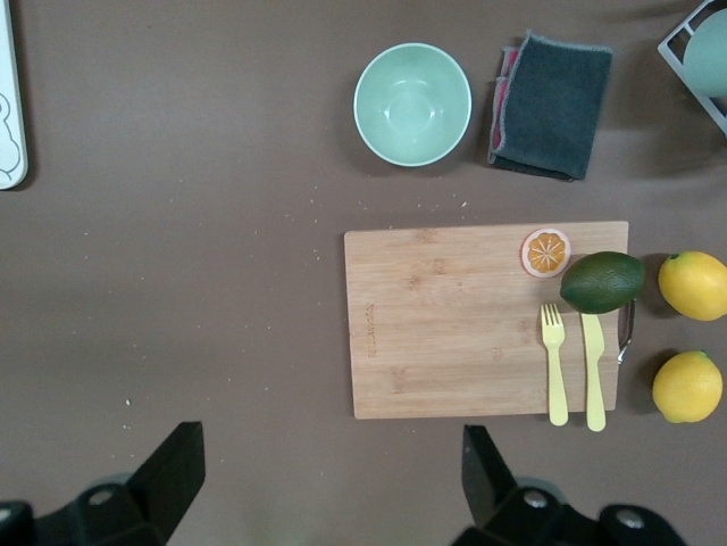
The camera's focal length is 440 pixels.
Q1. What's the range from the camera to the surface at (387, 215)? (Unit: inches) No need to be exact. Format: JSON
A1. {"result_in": 20}

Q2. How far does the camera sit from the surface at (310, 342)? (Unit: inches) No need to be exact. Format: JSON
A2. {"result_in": 22}

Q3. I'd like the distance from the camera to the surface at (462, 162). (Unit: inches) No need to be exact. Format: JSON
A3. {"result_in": 20}

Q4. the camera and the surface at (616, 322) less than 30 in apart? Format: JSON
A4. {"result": true}

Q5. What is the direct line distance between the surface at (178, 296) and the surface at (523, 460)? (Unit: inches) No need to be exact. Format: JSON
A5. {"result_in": 19}

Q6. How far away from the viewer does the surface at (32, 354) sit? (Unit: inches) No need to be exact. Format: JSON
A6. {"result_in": 22}

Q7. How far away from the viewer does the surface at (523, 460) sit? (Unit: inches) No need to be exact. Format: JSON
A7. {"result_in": 23}

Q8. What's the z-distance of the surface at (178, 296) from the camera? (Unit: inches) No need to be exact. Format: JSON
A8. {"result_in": 21}

